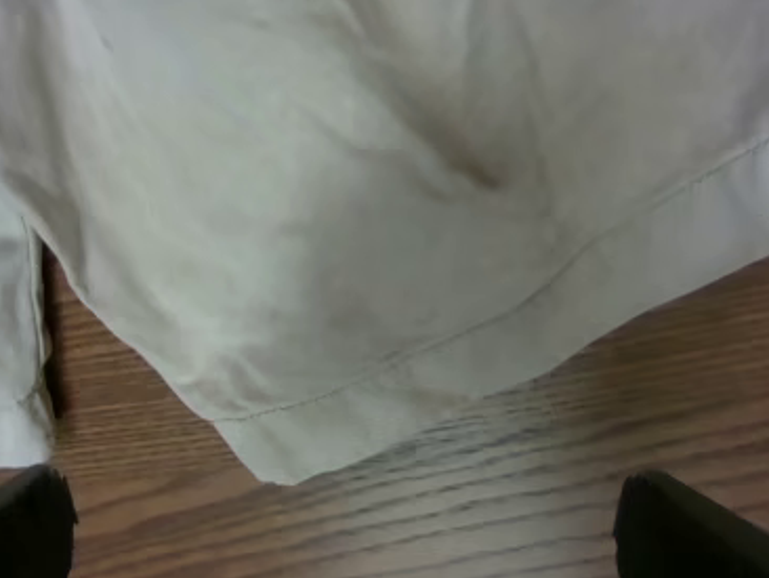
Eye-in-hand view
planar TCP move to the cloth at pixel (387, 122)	1.3 centimetres to the right / 2.3 centimetres up
